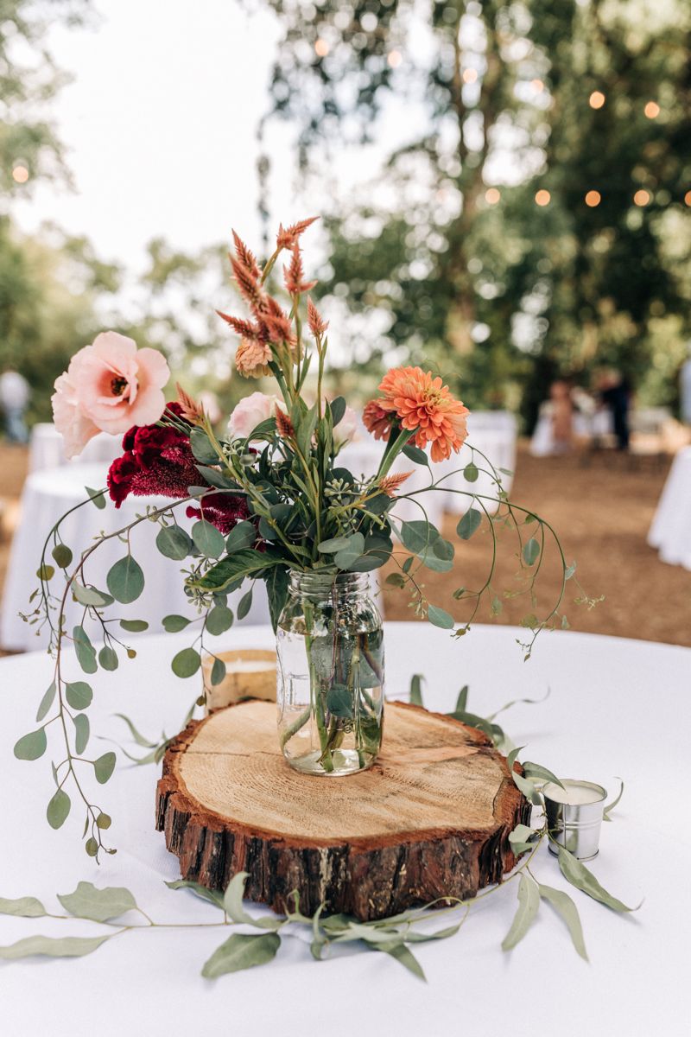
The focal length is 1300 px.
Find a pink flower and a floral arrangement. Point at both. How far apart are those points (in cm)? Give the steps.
Pink flower: pixel (109, 390), depth: about 102.5 cm
Floral arrangement: pixel (264, 520), depth: about 108.8 cm
Difference across the image: about 15.8 cm
Depth difference = 108.8 - 102.5 = 6.3 cm
Straight-line distance = sqrt(difference across the image^2 + depth difference^2) = sqrt(15.8^2 + 6.3^2) = 17.0 cm
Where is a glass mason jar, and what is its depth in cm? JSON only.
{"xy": [331, 674], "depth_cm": 112.8}
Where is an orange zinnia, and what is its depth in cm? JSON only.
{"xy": [422, 410], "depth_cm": 107.7}
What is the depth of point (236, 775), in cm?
117.5
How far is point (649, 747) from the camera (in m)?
1.320
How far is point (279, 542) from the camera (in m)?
1.118
